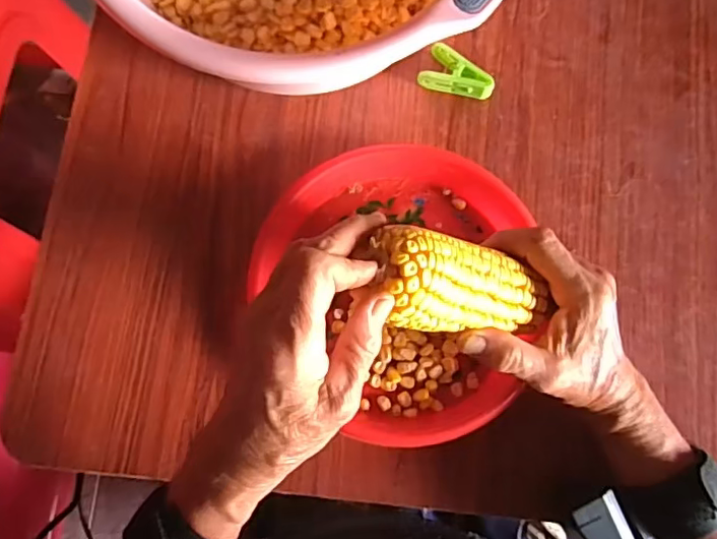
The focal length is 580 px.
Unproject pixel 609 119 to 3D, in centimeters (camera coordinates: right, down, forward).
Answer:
(20.0, -11.9, 46.4)

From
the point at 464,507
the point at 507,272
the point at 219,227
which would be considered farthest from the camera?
the point at 219,227

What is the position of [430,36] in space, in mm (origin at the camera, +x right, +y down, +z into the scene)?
(46, -150, 376)

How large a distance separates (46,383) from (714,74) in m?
0.564

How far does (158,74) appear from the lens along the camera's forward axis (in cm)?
45.8

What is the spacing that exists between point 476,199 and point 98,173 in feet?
0.934

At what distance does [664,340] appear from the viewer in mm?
428

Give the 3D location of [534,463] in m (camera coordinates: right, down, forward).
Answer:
(0.120, 0.132, 0.398)

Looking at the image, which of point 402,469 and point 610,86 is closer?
point 402,469

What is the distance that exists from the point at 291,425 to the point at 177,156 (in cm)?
26.1

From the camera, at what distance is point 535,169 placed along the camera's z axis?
0.455 meters

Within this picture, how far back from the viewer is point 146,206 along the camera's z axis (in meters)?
0.439

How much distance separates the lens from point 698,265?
44.0 centimetres

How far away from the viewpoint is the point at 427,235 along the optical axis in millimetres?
298

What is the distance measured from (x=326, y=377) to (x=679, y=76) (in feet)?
1.308

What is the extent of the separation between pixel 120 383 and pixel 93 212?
12.9 cm

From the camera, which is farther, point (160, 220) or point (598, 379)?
point (160, 220)

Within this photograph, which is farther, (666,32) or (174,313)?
(666,32)

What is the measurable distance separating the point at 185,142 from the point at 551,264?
286 millimetres

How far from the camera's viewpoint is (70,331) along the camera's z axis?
41.3 centimetres

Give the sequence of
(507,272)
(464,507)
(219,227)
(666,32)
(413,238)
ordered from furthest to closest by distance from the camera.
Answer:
(666,32) → (219,227) → (464,507) → (507,272) → (413,238)

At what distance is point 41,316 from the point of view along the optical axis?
0.414 meters

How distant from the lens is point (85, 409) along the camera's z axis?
40.2 centimetres
